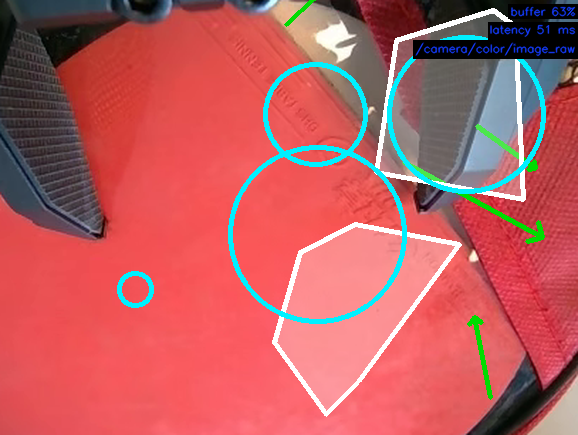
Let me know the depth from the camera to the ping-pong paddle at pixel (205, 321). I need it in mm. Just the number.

131

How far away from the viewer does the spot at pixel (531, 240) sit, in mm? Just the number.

140

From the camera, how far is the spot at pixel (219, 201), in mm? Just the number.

122

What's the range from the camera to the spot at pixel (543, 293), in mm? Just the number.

145

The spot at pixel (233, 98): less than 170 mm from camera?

Yes.

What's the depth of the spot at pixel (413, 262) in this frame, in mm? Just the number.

132

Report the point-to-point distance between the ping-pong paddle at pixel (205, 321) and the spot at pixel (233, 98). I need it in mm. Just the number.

52

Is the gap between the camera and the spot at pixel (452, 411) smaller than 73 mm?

No.

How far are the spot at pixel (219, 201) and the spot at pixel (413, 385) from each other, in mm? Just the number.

70

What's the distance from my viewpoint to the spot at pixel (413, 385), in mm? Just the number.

144

